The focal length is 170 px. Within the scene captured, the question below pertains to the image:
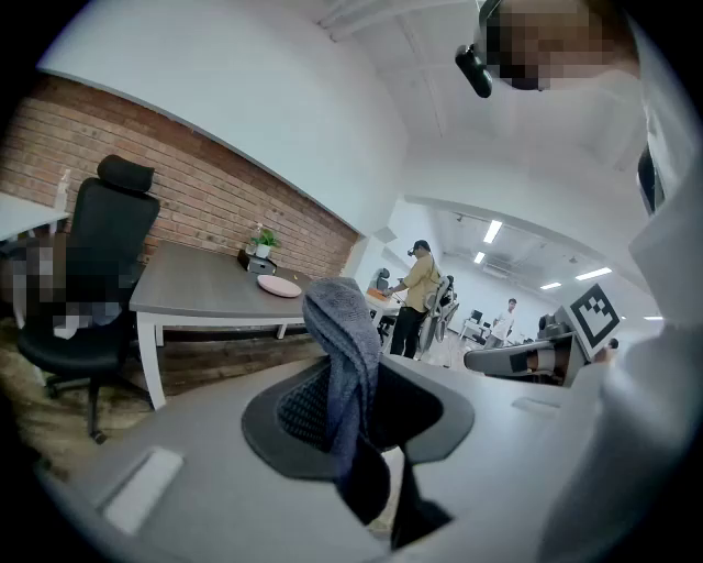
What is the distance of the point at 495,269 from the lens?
177.95 inches

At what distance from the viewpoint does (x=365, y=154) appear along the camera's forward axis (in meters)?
1.476

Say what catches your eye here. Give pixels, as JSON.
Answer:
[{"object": "brick wall", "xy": [187, 198]}]

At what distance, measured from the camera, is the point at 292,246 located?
143.7cm

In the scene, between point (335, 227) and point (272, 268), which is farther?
point (335, 227)

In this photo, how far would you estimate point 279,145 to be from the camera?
0.874m

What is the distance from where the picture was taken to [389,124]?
1565 mm

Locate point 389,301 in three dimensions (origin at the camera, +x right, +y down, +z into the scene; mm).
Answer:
(464, 315, 2056)

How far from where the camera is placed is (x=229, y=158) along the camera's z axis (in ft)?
2.548

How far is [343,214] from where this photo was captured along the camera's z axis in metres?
1.573

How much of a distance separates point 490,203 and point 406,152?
1425mm

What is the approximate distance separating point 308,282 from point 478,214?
1852 millimetres

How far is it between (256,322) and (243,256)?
0.642 meters

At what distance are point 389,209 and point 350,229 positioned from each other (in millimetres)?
533

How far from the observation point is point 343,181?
1.416 m

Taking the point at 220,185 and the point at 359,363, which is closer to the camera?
the point at 359,363

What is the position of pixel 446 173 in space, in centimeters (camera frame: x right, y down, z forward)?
(110.0, -122.1, 160.6)
